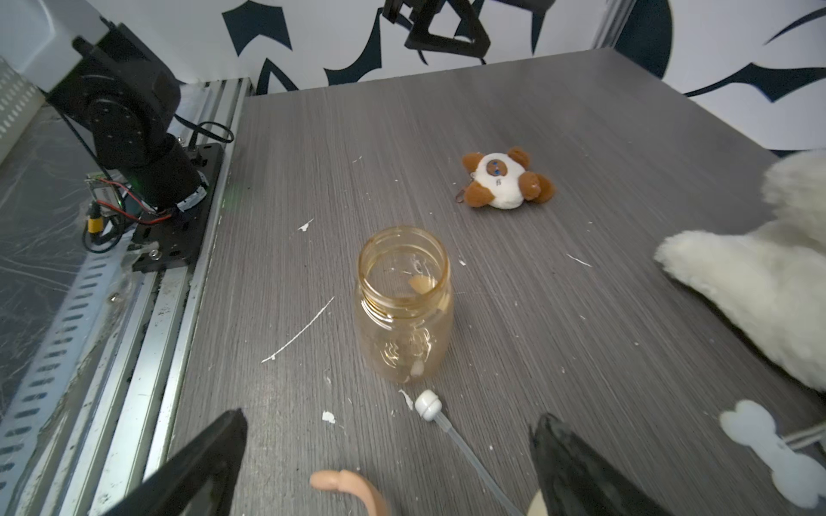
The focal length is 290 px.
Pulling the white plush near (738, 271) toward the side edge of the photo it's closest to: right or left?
Right.
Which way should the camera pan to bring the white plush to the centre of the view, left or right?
Right.
